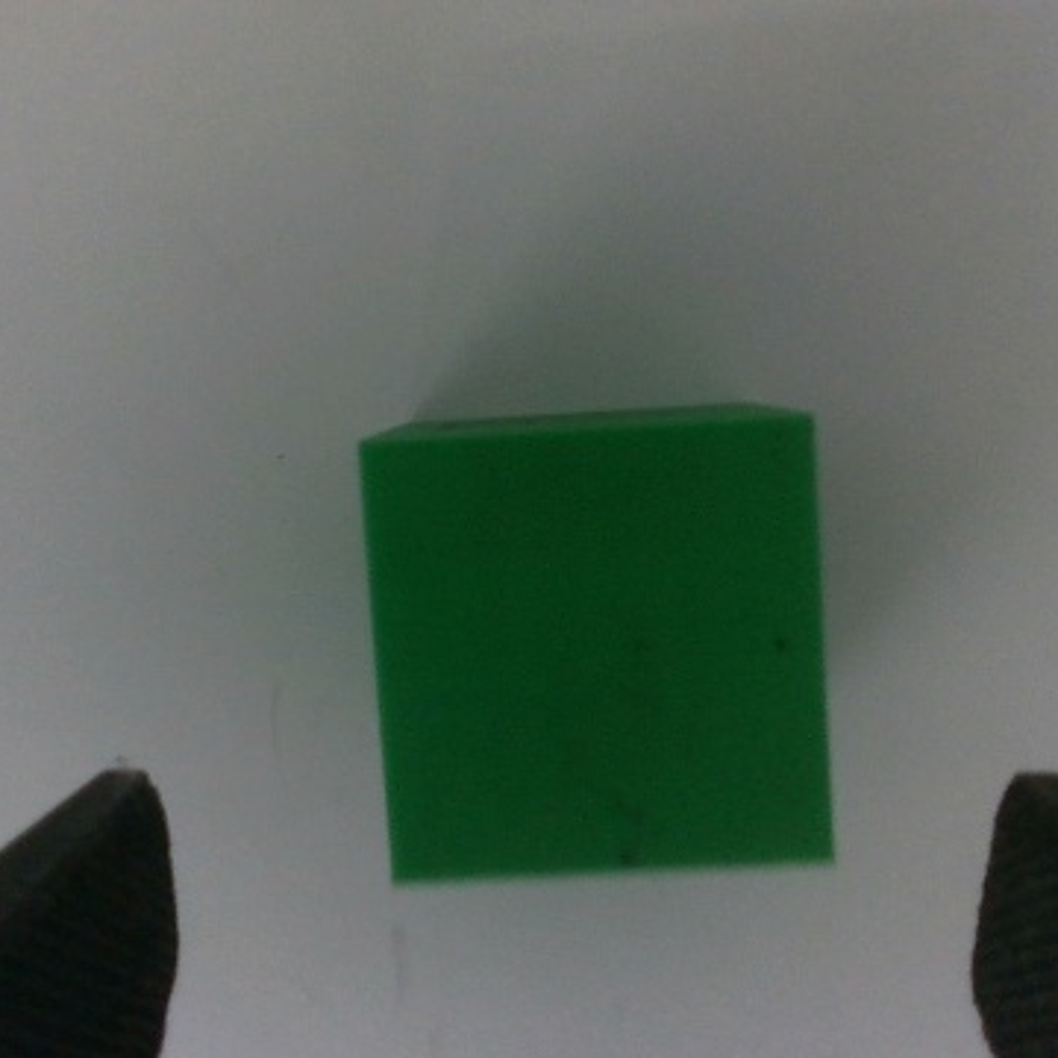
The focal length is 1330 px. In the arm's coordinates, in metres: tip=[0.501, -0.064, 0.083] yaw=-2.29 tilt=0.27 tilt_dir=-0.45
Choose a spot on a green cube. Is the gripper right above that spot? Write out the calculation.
Green cube: pixel (598, 648)
Where the gripper would land: (582, 782)
Gap right in the image: about 0.001 m
Gap up in the image: about 0.016 m
Image right, in the arm's axes = (cos(yaw), sin(yaw)) = (cos(-2.29), sin(-2.29)) = (-0.659, -0.752)
Image up, in the arm's axes = (-sin(yaw), cos(yaw)) = (0.752, -0.659)
Move = gap right * image right + gap up * image up = 0.001 * (-0.659, -0.752) + 0.016 * (0.752, -0.659) = (0.011, -0.011) m
Goal = tip + move = (0.501, -0.064) + (0.011, -0.011) = (0.512, -0.075) m
Distance to move = sqrt(0.011^2 + (-0.011)^2) = 0.016 m
Lined up (within 0.02 m)? 0.016 < 0.02, so yes
